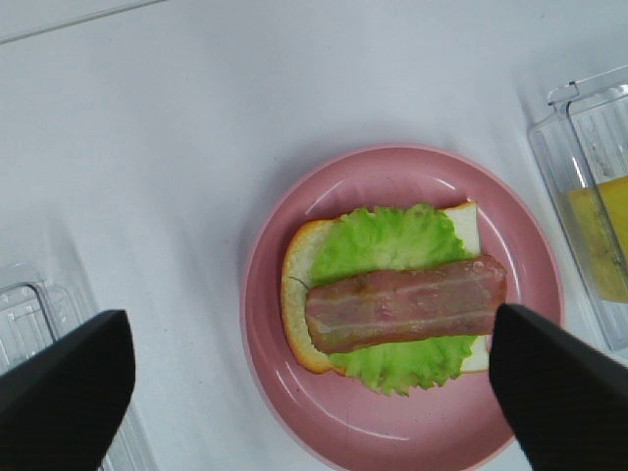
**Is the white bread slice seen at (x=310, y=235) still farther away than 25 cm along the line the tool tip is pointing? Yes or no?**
no

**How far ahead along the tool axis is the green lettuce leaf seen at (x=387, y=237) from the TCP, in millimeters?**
178 mm

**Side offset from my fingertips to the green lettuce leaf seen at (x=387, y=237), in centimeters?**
right by 5.0 cm

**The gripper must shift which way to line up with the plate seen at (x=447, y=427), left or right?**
right

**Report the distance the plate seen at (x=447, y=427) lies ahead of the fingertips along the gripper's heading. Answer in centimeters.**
14.3 cm

